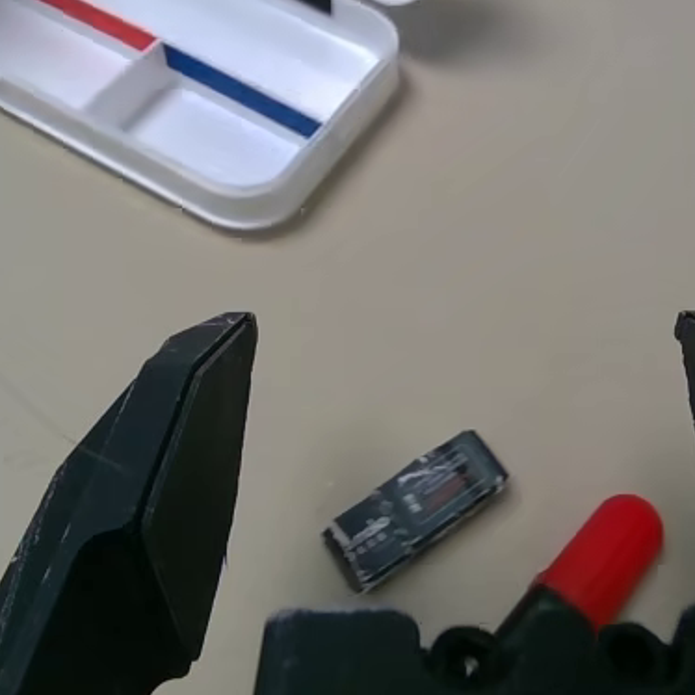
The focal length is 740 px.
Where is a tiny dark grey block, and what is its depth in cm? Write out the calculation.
Position in the image: (417, 506)
Edge pixels: (339, 564), (492, 453)
Size in the image = sqrt((492 - 339)^2 + (564 - 453)^2) = 189 px
True size ≈ 4.3 cm
Distance from the camera = focal length * true size / size in the image = 740 * 4.3 / 189 = 16.8 cm
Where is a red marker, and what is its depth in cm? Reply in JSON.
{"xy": [597, 552], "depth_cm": 16.6}
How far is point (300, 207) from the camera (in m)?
0.215
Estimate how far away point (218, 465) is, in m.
0.101
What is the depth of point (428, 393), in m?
0.189
